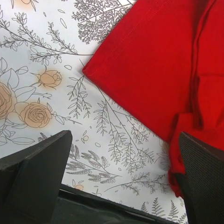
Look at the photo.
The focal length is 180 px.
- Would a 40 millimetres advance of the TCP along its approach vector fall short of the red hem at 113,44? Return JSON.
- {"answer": true}
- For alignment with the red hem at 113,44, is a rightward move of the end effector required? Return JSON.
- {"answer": false}
